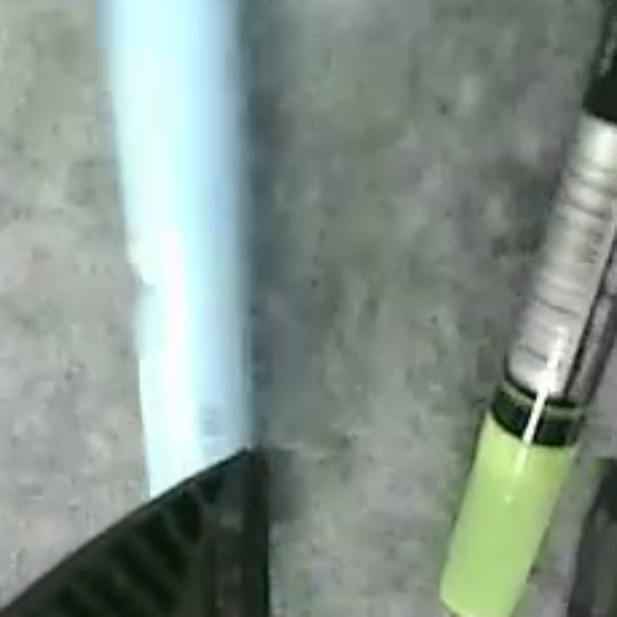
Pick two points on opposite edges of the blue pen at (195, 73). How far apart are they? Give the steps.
Actual size ≈ 1.3 cm
Edge pixels: (109, 78), (243, 71)
Size in the image = √((243 − 109)² + (78 − 71)²) = 134 px
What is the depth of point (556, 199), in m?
0.122
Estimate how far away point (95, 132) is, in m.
0.125
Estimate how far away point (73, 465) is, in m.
0.143
